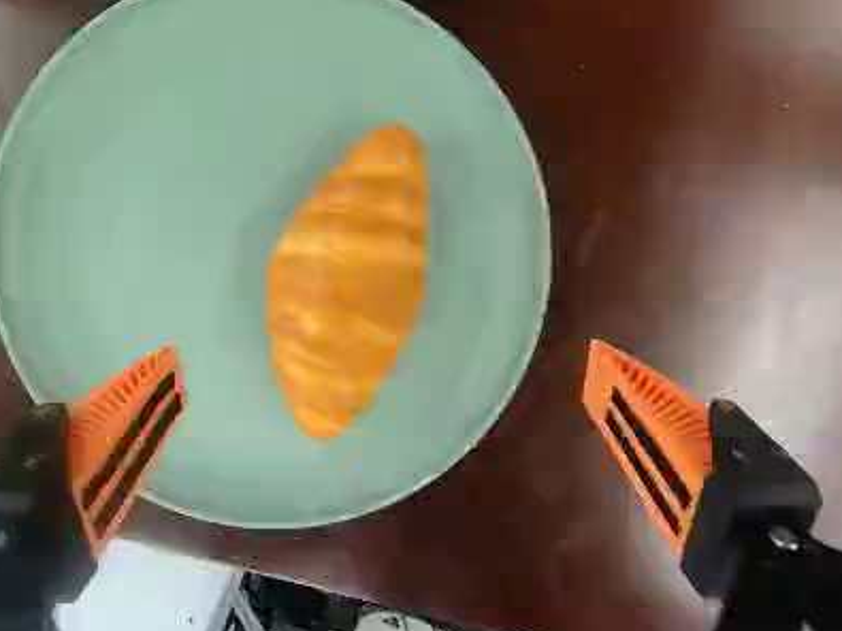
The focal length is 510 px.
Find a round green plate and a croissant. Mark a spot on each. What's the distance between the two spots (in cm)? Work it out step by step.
Round green plate: at (160, 156), depth ≈ 22.9 cm
Croissant: at (350, 259), depth ≈ 20.1 cm
Difference in the image plane ≈ 9.9 cm
Depth difference = 22.9 - 20.1 = 2.8 cm
Distance = sqrt(difference in the image plane^2 + depth difference^2) = sqrt(9.9^2 + 2.8^2) = 10.3 cm
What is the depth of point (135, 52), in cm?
22.2
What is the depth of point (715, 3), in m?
0.232
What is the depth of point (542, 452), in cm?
25.5
